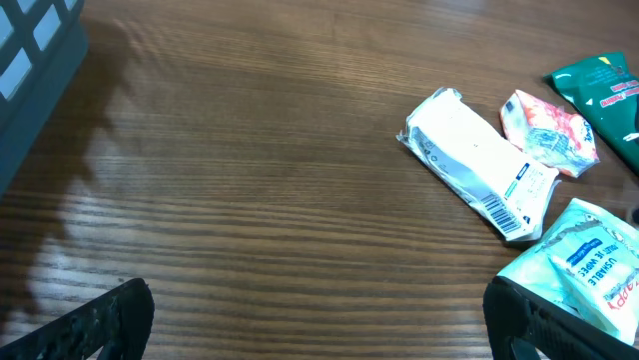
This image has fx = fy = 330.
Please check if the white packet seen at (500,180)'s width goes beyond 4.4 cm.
Yes.
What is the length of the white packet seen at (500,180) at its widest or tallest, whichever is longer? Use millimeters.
Approx. 119 mm.
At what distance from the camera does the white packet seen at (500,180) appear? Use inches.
Approx. 9.3 in.
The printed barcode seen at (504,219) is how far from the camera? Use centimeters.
Approx. 23.1 cm.
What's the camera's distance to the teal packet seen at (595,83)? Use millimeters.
Approx. 338 mm.
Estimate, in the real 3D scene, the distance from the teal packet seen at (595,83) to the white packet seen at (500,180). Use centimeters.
Approx. 21.4 cm.
